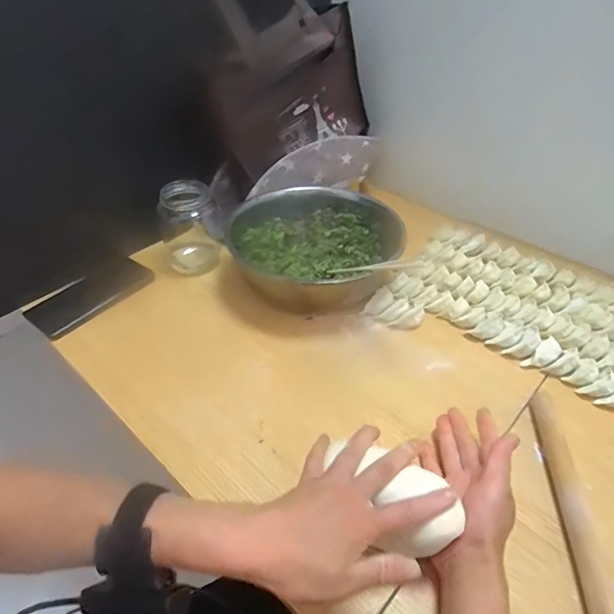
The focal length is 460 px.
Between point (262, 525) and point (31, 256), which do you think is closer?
point (262, 525)

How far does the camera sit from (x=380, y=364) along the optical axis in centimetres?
55.9

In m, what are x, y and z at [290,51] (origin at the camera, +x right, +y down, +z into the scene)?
(-0.022, -0.354, 0.638)

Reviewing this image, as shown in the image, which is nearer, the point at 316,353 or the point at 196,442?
the point at 196,442

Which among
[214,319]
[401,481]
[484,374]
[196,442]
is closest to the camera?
[401,481]

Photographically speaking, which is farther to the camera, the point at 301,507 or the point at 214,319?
the point at 214,319

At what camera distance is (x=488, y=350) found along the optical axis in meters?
0.575

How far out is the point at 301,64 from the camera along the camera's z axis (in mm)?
663

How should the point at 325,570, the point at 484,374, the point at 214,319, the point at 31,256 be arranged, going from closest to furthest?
1. the point at 325,570
2. the point at 484,374
3. the point at 214,319
4. the point at 31,256

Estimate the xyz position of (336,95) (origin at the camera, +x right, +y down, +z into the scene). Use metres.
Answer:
(0.047, -0.338, 0.736)

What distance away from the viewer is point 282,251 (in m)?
0.657

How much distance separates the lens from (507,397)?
1.708 ft

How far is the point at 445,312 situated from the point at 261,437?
299mm

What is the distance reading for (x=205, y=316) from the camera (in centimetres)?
63.3

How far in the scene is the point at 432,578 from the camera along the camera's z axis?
0.370 m

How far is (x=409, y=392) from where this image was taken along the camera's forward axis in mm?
526

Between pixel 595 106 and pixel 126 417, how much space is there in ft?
2.417

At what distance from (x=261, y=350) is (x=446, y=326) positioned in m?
0.245

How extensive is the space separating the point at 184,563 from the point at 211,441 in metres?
0.184

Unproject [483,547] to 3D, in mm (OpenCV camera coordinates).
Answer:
(132, 180, 345)

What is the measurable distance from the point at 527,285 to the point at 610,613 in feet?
1.347

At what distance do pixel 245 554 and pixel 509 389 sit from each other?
1.180ft

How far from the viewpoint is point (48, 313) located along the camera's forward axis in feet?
2.099
